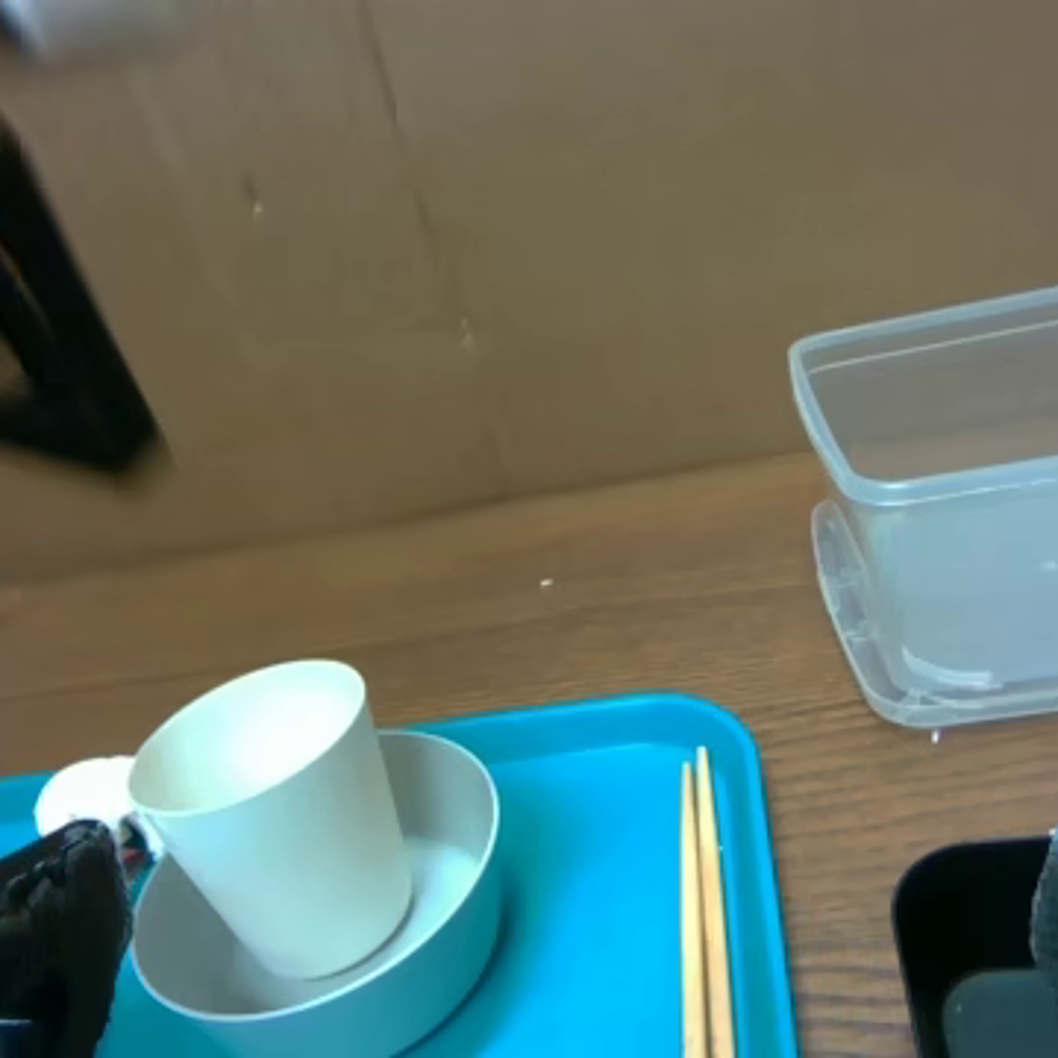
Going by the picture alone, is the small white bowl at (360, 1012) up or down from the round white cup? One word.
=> down
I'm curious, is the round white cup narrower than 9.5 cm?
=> yes
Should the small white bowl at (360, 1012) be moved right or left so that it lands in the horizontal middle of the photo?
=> right
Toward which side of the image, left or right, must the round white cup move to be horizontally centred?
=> right
